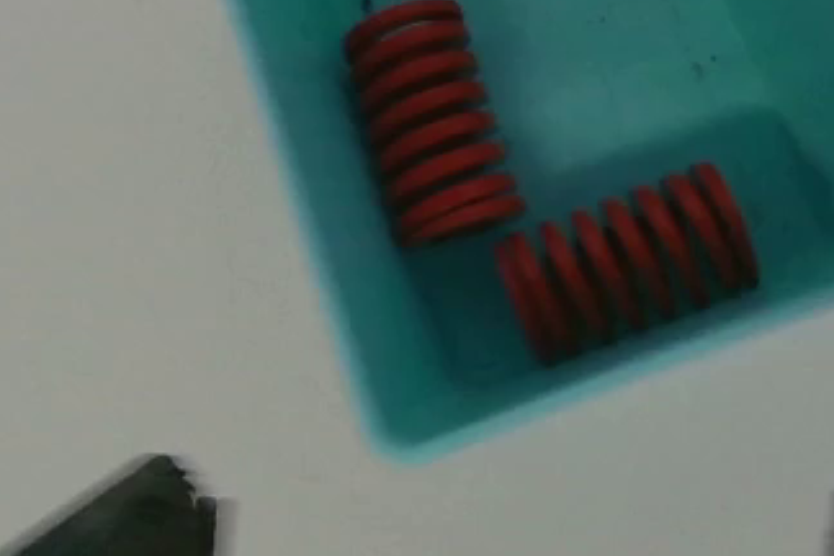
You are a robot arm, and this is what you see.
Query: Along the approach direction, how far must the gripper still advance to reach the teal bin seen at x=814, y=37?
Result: Looks like 11.9 centimeters.
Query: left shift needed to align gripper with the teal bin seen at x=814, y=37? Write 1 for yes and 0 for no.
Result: 0
